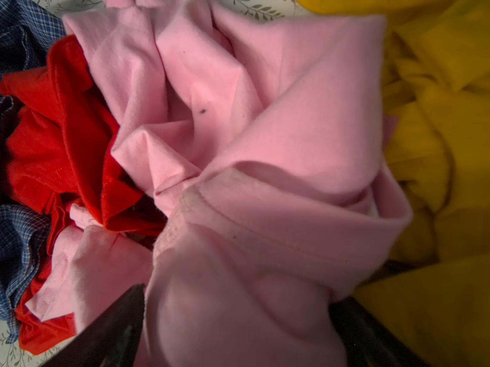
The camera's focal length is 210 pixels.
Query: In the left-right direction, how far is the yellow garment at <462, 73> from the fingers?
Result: From here, 86 mm right.
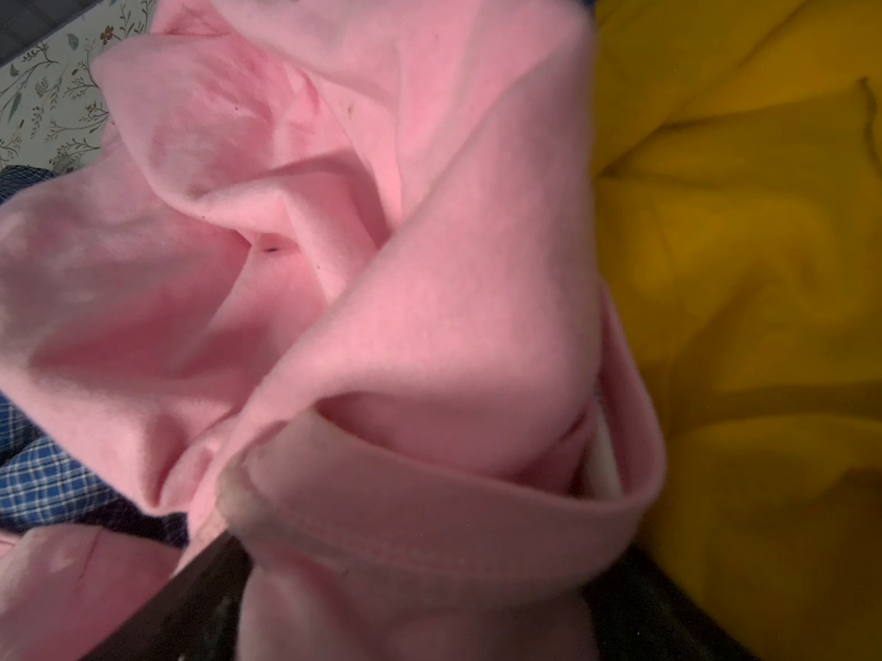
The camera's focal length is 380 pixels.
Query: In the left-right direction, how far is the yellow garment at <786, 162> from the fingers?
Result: From here, 82 mm right.
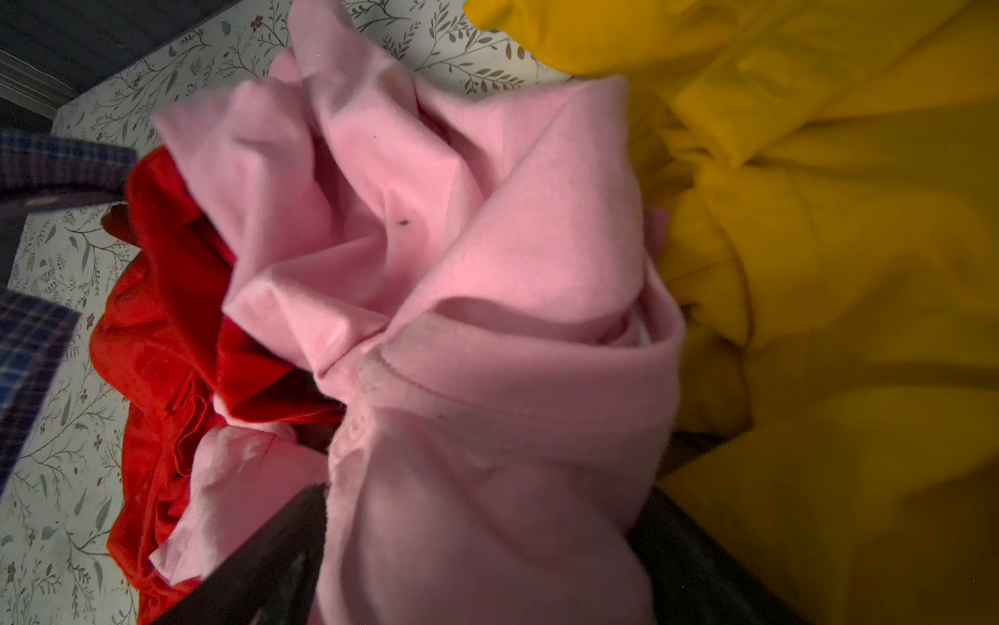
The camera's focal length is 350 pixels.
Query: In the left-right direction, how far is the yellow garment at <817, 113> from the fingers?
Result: From here, 91 mm right.
